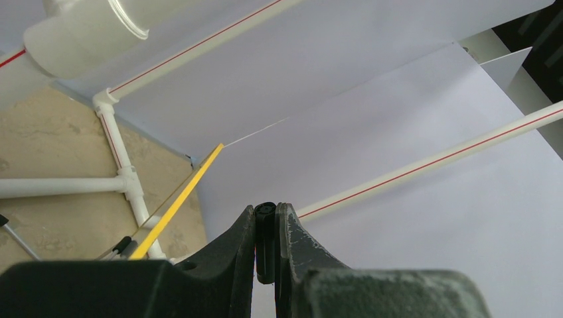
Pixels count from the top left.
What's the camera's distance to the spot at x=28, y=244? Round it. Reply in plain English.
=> 0.37 meters, roughly.
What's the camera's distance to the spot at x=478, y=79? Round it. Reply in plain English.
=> 0.80 meters, roughly.
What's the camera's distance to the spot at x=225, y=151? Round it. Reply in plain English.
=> 0.95 meters, roughly.
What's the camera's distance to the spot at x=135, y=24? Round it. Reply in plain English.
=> 0.17 meters, roughly.
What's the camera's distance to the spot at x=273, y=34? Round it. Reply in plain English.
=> 0.62 meters, roughly.
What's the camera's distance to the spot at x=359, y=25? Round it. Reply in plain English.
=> 0.68 meters, roughly.
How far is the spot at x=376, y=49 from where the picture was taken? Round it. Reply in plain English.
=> Roughly 0.77 meters.
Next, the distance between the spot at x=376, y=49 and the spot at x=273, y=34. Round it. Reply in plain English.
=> Somewhere around 0.31 meters.
